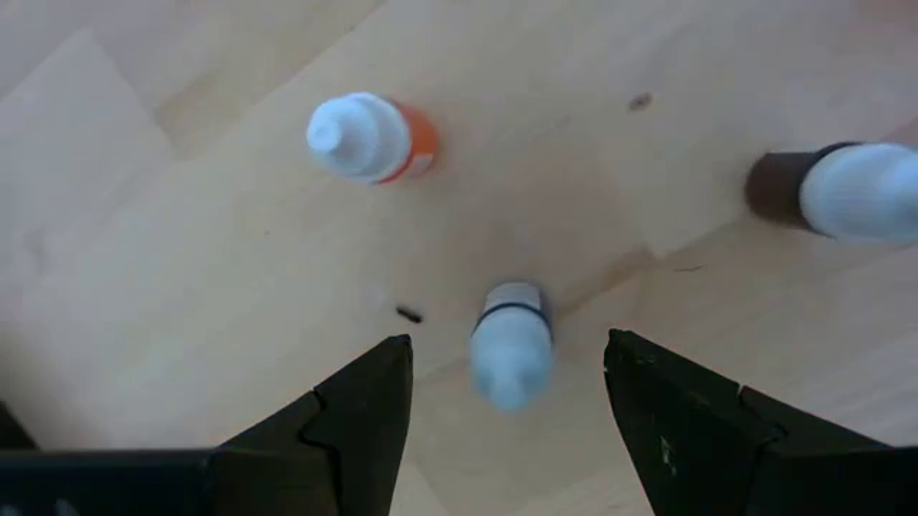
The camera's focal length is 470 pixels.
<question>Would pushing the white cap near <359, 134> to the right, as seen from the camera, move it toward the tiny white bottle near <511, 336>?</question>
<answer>Yes.</answer>
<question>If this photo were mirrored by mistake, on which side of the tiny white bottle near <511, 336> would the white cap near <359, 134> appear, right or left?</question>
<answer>Right.</answer>
